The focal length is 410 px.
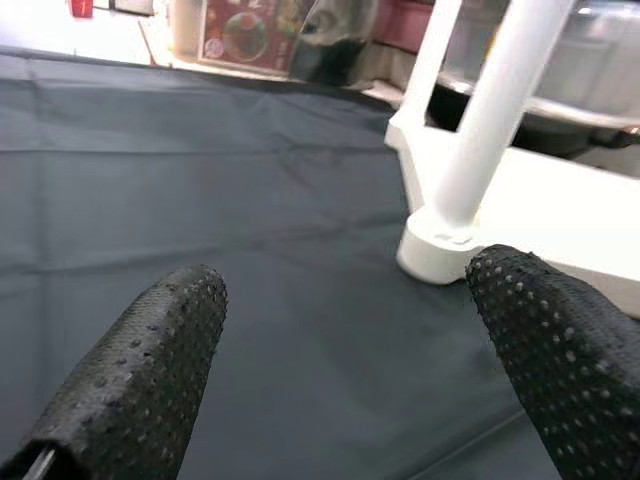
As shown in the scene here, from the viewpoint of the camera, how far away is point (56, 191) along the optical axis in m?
0.318

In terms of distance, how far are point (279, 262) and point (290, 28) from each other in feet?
2.353

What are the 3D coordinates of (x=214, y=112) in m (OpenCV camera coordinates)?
(-0.149, -0.173, 0.554)

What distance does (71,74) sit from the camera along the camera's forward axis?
0.581 meters

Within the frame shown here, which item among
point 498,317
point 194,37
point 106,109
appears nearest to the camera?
point 498,317

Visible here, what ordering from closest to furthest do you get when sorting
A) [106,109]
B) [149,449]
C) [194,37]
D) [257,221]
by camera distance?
1. [149,449]
2. [257,221]
3. [106,109]
4. [194,37]

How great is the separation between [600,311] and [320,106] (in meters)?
0.667

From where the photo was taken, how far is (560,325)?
0.232ft

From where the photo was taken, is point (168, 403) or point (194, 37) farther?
point (194, 37)

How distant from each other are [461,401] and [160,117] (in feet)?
1.508

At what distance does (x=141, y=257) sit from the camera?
271 mm

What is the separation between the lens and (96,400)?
0.185ft

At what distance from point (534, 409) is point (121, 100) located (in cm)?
58.1

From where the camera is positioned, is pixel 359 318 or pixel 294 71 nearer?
pixel 359 318

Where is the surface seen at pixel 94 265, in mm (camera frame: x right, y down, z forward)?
(-144, 16, 255)

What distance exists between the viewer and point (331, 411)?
0.656 ft

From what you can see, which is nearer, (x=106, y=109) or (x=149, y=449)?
(x=149, y=449)

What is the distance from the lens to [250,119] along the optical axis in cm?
55.8

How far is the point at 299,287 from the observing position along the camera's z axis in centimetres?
27.7

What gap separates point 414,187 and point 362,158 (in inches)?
4.28

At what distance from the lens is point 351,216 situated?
37.9cm

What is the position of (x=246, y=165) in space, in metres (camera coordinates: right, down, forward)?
(-0.081, -0.078, 0.430)

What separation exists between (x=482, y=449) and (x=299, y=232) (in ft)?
0.660
